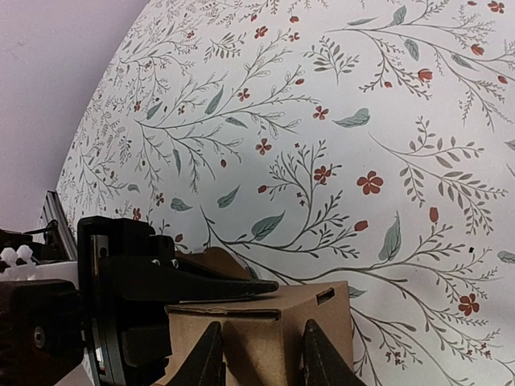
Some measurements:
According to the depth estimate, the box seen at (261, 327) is 8.6 centimeters from the camera.
